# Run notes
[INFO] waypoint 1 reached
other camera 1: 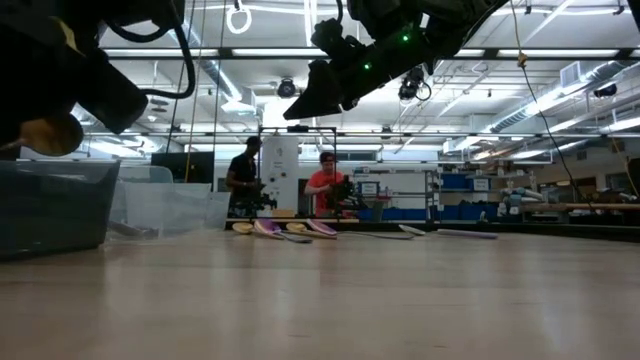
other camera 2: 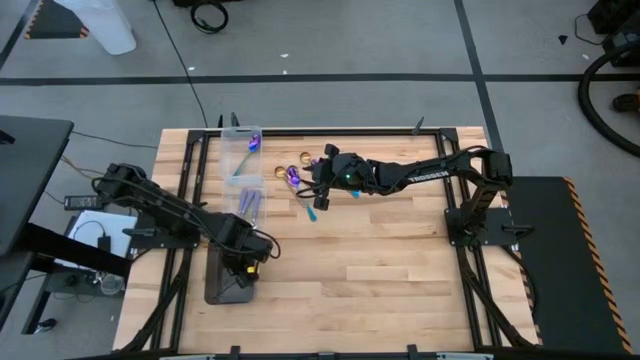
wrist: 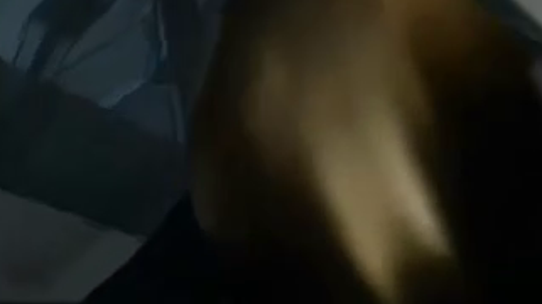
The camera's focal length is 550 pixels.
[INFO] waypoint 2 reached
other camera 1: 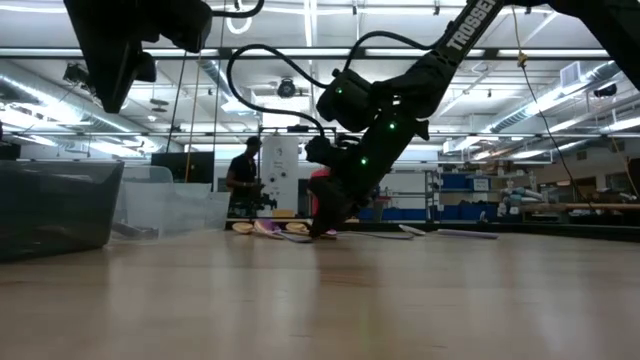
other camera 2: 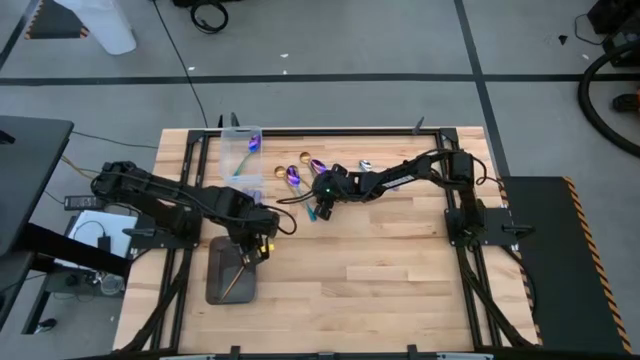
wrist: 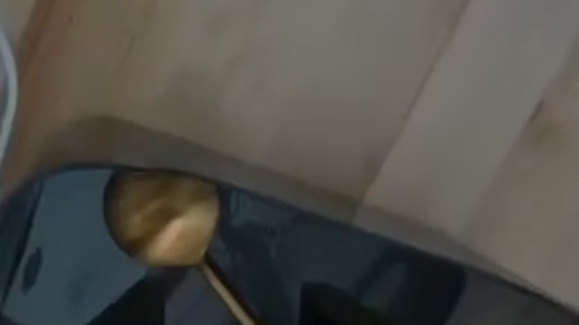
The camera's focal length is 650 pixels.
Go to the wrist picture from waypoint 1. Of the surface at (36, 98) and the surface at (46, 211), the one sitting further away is the surface at (46, 211).
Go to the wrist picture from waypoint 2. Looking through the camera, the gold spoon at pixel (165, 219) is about 0.23 metres away.
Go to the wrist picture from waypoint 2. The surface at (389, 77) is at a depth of 0.25 metres.
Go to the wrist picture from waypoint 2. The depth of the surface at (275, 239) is 0.25 metres.
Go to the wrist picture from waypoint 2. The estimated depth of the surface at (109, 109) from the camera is 0.22 metres.
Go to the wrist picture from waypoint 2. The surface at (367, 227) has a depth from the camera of 0.26 metres.
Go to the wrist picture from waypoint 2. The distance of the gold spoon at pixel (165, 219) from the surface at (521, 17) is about 0.15 metres.
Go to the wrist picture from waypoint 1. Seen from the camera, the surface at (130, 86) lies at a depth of 0.15 metres.
